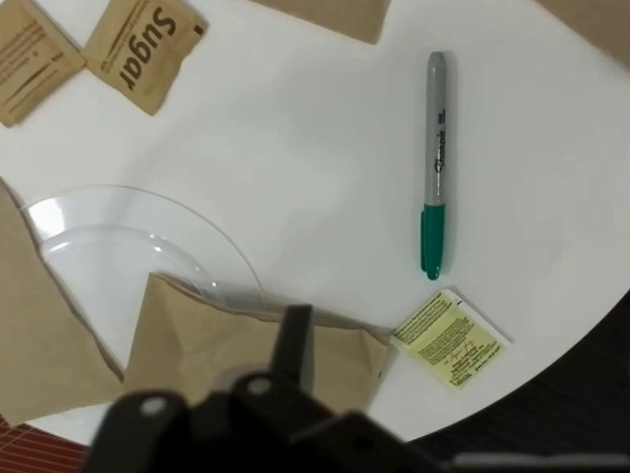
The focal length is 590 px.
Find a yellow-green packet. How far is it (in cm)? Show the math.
Pixel: (452, 337)
Endpoints: (425, 364), (477, 313)
Size in the image = sqrt((477 - 425)^2 + (364 - 313)^2) = 73 px
True size: about 5.0 cm
Distance = focal length * true size / size in the image = 590 * 5.0 / 73 = 40.4 cm
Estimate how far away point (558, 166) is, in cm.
35.3
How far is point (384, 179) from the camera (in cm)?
35.5
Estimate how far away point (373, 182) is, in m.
0.356
